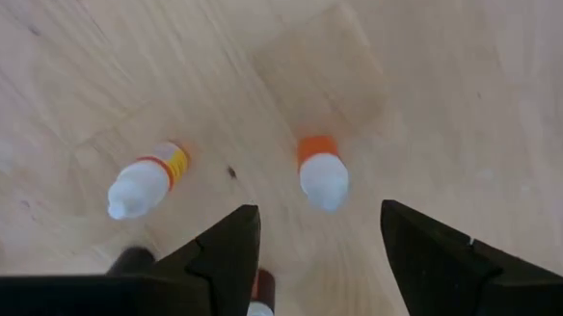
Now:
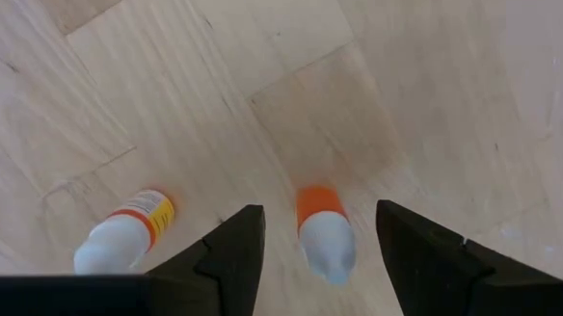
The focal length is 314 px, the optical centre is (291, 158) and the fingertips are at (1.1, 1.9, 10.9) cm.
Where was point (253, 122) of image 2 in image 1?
[255, 78]
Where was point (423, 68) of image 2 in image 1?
[412, 24]
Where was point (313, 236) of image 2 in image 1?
[311, 173]
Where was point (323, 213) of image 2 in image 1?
[321, 155]
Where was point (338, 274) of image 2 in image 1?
[333, 203]
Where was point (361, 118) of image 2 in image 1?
[354, 72]
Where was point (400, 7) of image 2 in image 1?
out of view
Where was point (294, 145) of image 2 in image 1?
[293, 97]
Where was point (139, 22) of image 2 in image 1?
out of view
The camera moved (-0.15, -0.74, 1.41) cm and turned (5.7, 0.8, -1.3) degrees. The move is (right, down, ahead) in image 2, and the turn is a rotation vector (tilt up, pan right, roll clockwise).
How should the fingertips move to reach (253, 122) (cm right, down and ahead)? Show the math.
Match in image 1: (255, 78)
Lens distortion: small, but the point shifts too little to triangulate reliably
Estimated depth: about 12.2 cm
Right of the camera = (x - centre x) * depth / focal length = (253 - 291) * 12.2 / 314 = -1.5 cm
Down from the camera = (y - centre y) * depth / focal length = (122 - 158) * 12.2 / 314 = -1.4 cm
From the fingertips = (right, down, depth) - fingertips = (-1.5, -1.4, 12.2) - (1.1, 1.9, 10.9) = (-2.6, -3.3, 1.3) cm
Would the fingertips close on that exact spot? no
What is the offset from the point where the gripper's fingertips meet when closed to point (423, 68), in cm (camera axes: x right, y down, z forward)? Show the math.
Match in image 1: (412, 24)
Lens distortion: small
With the camera's turn undone = (412, 24) rotated by (-5.7, -0.8, 1.3) degrees = (405, 63)
Parallax in x = 405 - 423 = -18 px
Pixels from centre = 405 - 291 = 114 px
Depth = (focal length * move right - pixels from centre * move ahead) / parallax = (314 * (-0.15) - 114 * 1.41) / (-18) = (-47.1 - 160.74) / (-18) = -207.84 / (-18) = 11.5 cm
Right of the camera = (x - centre x) * depth / focal length = (423 - 291) * 11.5 / 314 = 4.8 cm
Down from the camera = (y - centre y) * depth / focal length = (68 - 158) * 11.5 / 314 = -3.3 cm
From the fingertips = (right, down, depth) - fingertips = (4.8, -3.3, 11.5) - (1.1, 1.9, 10.9) = (3.7, -5.2, 0.6) cm
Would the fingertips close on that exact spot? no
